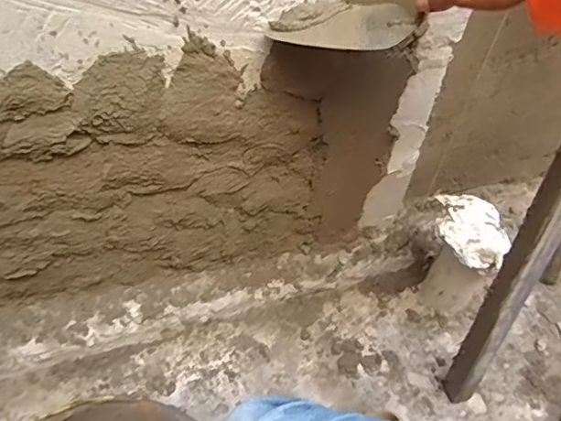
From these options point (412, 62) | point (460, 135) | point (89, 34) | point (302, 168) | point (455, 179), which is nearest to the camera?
point (89, 34)

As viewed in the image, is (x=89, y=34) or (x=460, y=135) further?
(x=460, y=135)

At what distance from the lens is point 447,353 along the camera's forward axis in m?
0.92

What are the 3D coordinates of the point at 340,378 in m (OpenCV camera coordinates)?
(0.103, 0.287, 0.879)

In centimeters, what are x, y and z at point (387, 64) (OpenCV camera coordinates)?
(14.0, -19.1, 67.5)

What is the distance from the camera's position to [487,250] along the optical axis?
31.98 inches

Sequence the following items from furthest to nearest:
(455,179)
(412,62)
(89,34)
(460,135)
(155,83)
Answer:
(455,179) → (460,135) → (412,62) → (155,83) → (89,34)

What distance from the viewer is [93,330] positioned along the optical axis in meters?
0.85

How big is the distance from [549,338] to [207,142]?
2.410 feet

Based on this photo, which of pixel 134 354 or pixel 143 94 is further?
pixel 134 354

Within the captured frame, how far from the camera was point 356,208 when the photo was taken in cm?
91.5

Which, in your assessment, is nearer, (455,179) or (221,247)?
(221,247)

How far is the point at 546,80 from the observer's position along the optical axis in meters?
0.92

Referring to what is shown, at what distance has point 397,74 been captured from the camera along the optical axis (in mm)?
692

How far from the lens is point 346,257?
96.2 cm

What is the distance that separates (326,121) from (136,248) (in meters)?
0.35

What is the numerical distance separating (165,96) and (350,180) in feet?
1.16

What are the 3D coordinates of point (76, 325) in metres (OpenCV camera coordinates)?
(-0.332, 0.187, 0.838)

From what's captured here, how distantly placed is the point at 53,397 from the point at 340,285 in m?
0.53

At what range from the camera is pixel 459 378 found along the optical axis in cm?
84.3

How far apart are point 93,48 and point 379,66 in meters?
0.35

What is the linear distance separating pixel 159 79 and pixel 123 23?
7.6cm

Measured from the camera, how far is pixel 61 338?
2.708 ft
